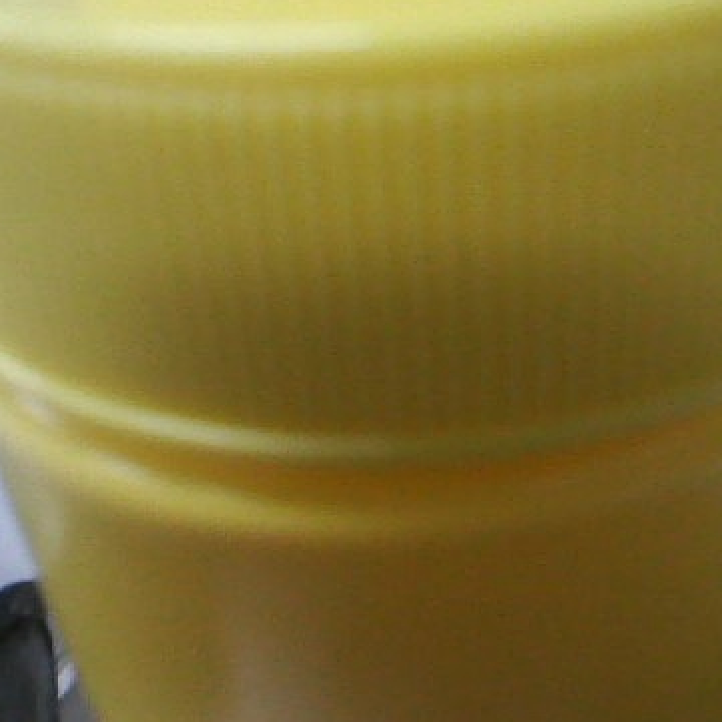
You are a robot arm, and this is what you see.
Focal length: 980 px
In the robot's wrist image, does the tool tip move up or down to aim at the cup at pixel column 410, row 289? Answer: Up.
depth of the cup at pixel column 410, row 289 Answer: Approximately 94 mm.
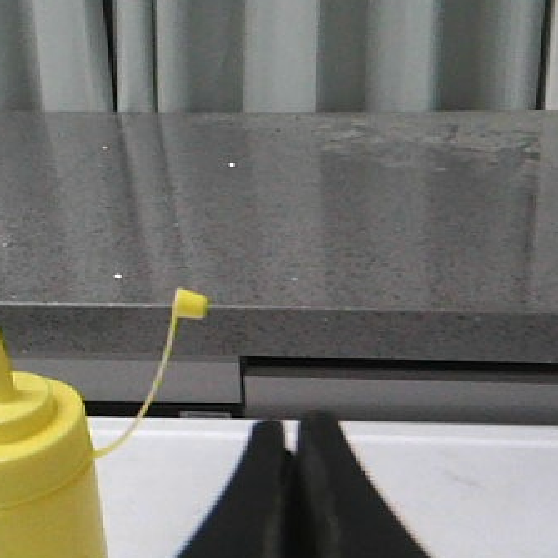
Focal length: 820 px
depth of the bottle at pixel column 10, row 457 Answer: Approximately 302 mm.
